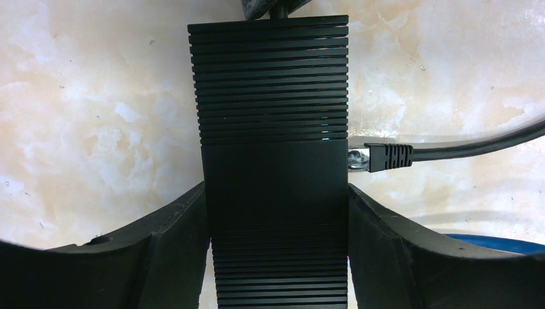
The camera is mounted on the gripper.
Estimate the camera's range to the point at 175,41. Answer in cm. 14 centimeters
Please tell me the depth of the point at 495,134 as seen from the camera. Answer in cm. 14 centimeters
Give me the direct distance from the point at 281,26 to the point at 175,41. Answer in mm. 60 millimeters
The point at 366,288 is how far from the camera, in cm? 11 centimeters
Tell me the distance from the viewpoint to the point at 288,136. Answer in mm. 120 millimeters
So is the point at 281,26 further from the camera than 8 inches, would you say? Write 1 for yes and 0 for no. 0
